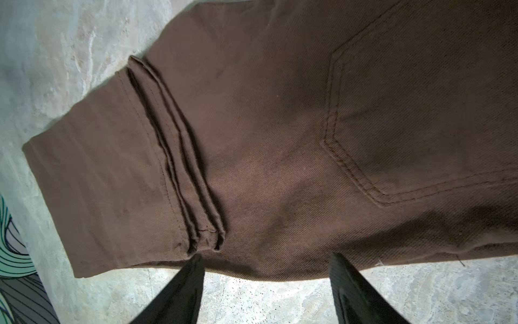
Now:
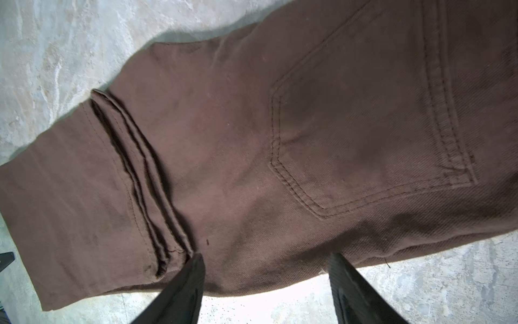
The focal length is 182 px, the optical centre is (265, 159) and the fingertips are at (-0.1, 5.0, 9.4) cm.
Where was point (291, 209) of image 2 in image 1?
[345, 193]
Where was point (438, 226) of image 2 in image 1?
out of view
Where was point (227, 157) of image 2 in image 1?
[272, 133]
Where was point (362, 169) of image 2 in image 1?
[439, 151]
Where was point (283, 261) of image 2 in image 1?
[330, 249]
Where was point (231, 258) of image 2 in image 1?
[268, 242]
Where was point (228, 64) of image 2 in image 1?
[288, 23]
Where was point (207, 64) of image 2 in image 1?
[261, 24]
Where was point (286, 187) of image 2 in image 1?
[342, 168]
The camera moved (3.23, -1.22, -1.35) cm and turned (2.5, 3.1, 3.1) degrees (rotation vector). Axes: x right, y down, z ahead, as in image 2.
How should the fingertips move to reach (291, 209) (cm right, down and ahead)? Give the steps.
Match in image 1: (345, 193)
Lens distortion: small
With the camera's turn undone = (345, 193) rotated by (-2.5, -3.1, -3.1) degrees = (336, 196)
Disparity in x = 336 - 291 = 45 px
Pixels from centre = 336 - 265 = 71 px
Depth = (focal length * move right - pixels from centre * move ahead) / disparity = (182 * 3.23 - 71 * (-1.35)) / 45 = (587.86 - (-95.85)) / 45 = 683.71 / 45 = 15.2 cm
Right of the camera ≈ 2.1 cm
Down from the camera ≈ 3.9 cm
Offset = (right, down, depth) - fingertips = (2.1, 3.9, 15.2) - (-0.1, 5.0, 9.4) = (2.2, -1.1, 5.8) cm
Is that point where the fingertips would close? no
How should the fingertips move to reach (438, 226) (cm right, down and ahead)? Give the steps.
Match in image 1: out of view, so can't triangulate
Estimated depth ≈ 12.6 cm
Right of the camera ≈ 12.0 cm
Down from the camera ≈ 4.3 cm
Offset = (right, down, depth) - fingertips = (12.0, 4.3, 12.6) - (-0.1, 5.0, 9.4) = (12.1, -0.7, 3.2) cm
Is that point where the fingertips would close? no
